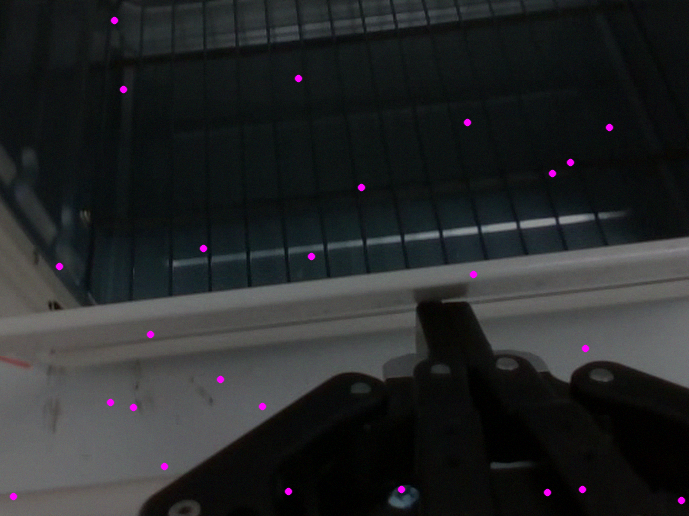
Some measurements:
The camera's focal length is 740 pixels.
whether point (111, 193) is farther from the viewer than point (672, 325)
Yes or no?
Yes

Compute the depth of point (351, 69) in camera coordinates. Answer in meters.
About 0.544 meters from the camera.

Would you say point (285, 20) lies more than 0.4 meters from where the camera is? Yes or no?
Yes

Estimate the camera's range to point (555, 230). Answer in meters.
About 0.462 meters.

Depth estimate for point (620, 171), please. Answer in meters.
0.482 meters or so.

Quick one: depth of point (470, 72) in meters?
Estimated at 0.536 meters.

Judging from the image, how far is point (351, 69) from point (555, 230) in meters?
Around 0.192 meters.

